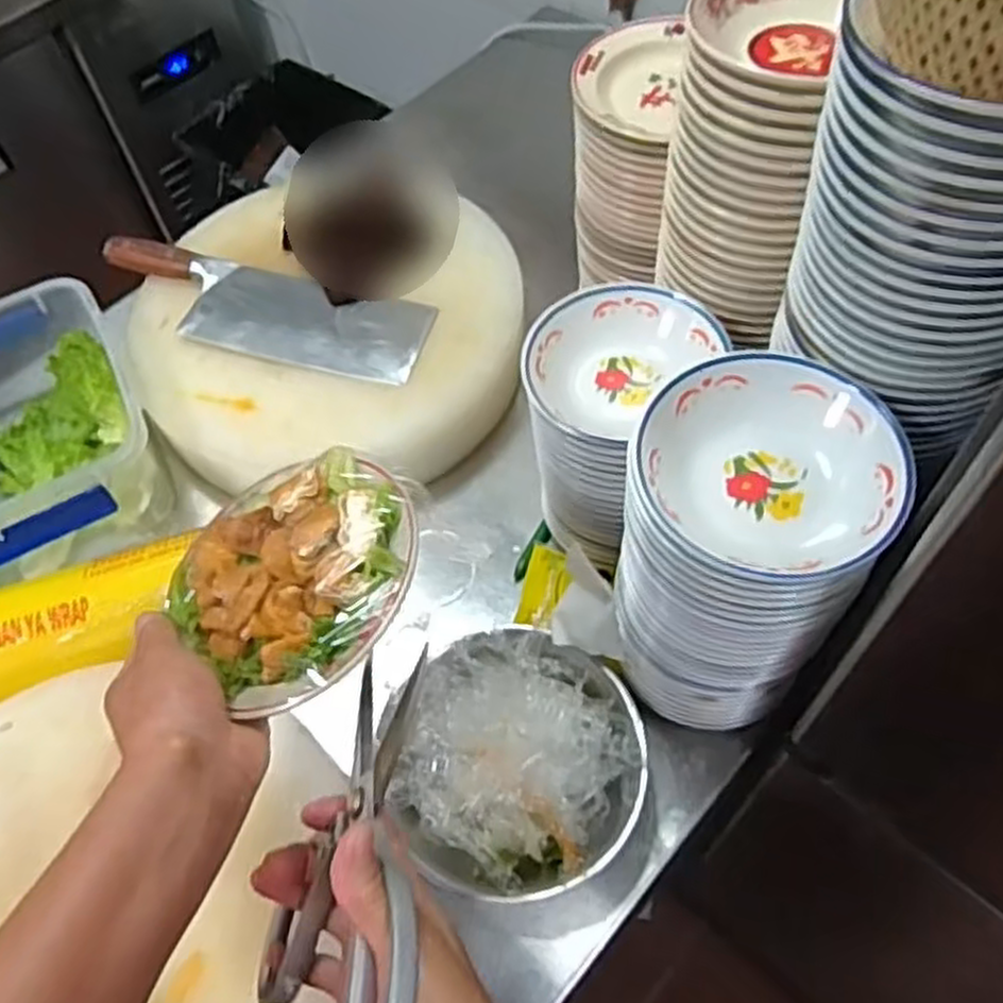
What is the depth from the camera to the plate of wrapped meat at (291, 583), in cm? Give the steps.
Edge pixels: (183, 640), (411, 494)
Physical span across the line of sight ≈ 13.8 cm
Apparent span = √((411 − 183)² + (640 − 494)²) = 271 px
Focal length ≈ 850 px
Depth = focal length × physical span / apparent span = 850 × 13.8 / 271 = 43.3 cm
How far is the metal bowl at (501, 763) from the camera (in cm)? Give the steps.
Edge pixels: (515, 625), (515, 904)
Physical span across the line of sight ≈ 19.9 cm
Apparent span = 904 − 625 = 279 px
Depth = focal length × physical span / apparent span = 850 × 19.9 / 279 = 60.6 cm
